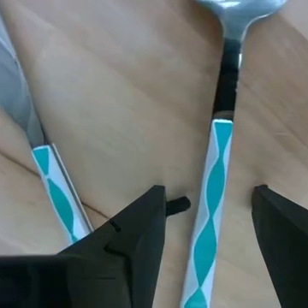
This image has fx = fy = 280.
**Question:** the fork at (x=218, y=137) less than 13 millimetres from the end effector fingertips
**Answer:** no

